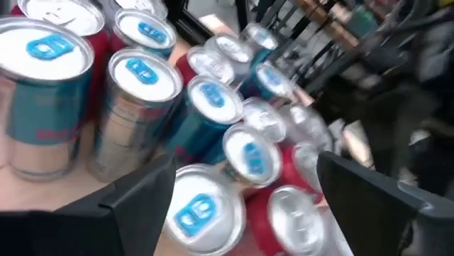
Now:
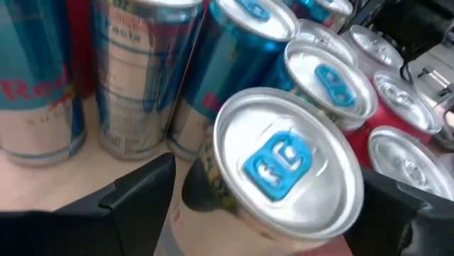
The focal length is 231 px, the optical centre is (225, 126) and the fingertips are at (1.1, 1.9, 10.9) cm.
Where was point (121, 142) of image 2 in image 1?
[106, 170]
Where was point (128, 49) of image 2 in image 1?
[125, 119]
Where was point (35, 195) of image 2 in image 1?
[32, 201]
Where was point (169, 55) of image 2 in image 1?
[151, 123]
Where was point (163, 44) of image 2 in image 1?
[148, 118]
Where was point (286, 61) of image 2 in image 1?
[225, 141]
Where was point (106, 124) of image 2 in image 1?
[96, 155]
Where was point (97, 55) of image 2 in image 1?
[102, 116]
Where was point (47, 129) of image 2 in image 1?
[53, 157]
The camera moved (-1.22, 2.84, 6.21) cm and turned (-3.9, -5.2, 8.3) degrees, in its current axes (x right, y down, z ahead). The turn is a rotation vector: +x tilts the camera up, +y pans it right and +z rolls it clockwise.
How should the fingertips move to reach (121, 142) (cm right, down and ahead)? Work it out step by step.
Same point in image 1: (106, 170)
Lens distortion: small
Without the rotation = (106, 170) rotated by (3.9, 5.2, -8.3) degrees = (139, 167)
Disparity in y = 167 - 142 = 25 px
Pixels from centre = 167 - 126 = 41 px
Depth = (focal length * move down - pixels from centre * move ahead) / disparity = (231 * 2.84 - 41 * 6.21) / 25 = (656.04 - 254.61) / 25 = 401.43 / 25 = 16.1 cm
Right of the camera = (x - centre x) * depth / focal length = (121 - 225) * 16.1 / 231 = -7.2 cm
Down from the camera = (y - centre y) * depth / focal length = (142 - 126) * 16.1 / 231 = 1.1 cm
From the fingertips = (right, down, depth) - fingertips = (-7.2, 1.1, 16.1) - (1.1, 1.9, 10.9) = (-8.3, -0.8, 5.2) cm
Between the fingers? no
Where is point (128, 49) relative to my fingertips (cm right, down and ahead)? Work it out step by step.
Same point in image 1: (125, 119)
Lens distortion: small
Without the rotation = (125, 119) rotated by (3.9, 5.2, -8.3) degrees = (148, 116)
Disparity in y = 116 - 49 = 67 px
Pixels from centre = 116 - 126 = -10 px
Depth = (focal length * move down - pixels from centre * move ahead) / disparity = (231 * 2.84 - (-10) * 6.21) / 67 = (656.04 - (-62.1)) / 67 = 718.14 / 67 = 10.7 cm
Right of the camera = (x - centre x) * depth / focal length = (128 - 225) * 10.7 / 231 = -4.5 cm
Down from the camera = (y - centre y) * depth / focal length = (49 - 126) * 10.7 / 231 = -3.6 cm
From the fingertips = (right, down, depth) - fingertips = (-4.5, -3.6, 10.7) - (1.1, 1.9, 10.9) = (-5.6, -5.5, -0.2) cm
Between the fingers? no
